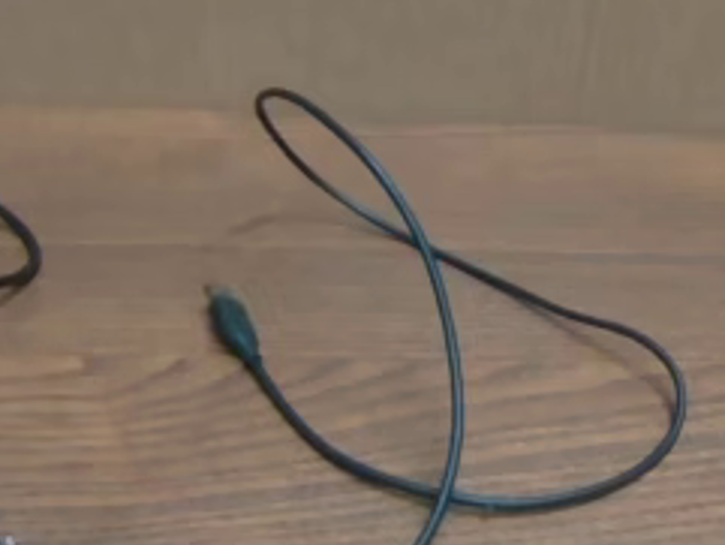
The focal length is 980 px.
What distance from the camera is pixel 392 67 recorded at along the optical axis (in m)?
0.604

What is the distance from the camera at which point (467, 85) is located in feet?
1.998

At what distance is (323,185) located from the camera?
0.539m

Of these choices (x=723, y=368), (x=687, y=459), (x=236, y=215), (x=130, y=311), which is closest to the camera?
(x=687, y=459)

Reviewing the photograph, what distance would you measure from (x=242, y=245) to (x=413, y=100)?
0.187 meters

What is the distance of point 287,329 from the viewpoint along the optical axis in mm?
423

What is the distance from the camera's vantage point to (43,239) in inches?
18.94

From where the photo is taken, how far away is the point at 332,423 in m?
0.374

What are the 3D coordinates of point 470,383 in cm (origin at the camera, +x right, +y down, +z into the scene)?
(4.5, 4.5, 39.5)

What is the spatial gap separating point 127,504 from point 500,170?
12.09 inches

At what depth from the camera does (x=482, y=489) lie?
0.344 meters

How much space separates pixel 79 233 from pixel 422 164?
192mm

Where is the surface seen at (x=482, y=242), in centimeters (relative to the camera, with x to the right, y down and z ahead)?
(6.1, -1.5, 49.0)

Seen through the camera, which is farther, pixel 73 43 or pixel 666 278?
pixel 73 43

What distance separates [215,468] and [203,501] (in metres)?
0.017

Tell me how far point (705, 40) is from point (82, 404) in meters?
0.430

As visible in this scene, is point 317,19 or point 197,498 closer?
point 197,498

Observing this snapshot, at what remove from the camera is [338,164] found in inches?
22.13

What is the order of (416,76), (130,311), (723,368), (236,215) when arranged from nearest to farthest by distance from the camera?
(723,368)
(130,311)
(236,215)
(416,76)

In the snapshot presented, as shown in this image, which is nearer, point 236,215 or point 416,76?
point 236,215

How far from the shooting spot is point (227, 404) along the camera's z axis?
38.1cm

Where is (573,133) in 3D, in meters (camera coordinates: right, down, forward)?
(0.134, -0.088, 0.609)

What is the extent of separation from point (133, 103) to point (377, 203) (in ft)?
0.612
